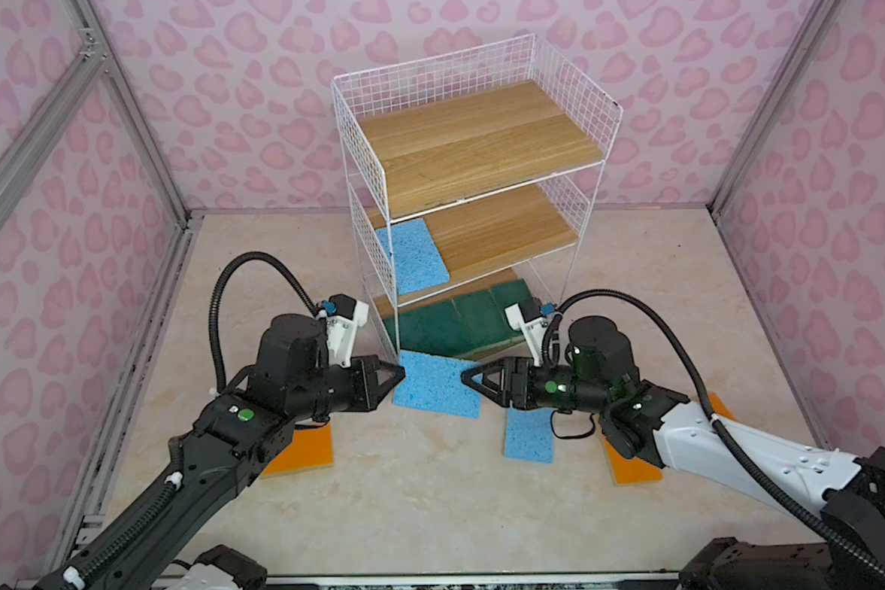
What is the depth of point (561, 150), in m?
0.726
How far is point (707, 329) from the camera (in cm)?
104.0
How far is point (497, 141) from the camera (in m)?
0.738
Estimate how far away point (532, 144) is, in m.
0.734
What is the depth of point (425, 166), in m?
0.705
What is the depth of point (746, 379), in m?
0.975
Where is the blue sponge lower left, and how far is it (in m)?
(418, 261), 0.804 m
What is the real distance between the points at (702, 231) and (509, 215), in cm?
58.2
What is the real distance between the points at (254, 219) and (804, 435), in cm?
110.0
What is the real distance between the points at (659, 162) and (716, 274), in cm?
25.6
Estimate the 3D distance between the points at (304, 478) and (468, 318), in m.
0.383
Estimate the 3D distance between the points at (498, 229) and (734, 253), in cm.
66.4
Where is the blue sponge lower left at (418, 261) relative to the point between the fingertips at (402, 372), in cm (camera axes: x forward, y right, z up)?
3.0, 2.2, 15.2
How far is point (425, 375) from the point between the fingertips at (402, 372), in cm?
3.1
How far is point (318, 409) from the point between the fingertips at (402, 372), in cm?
15.2
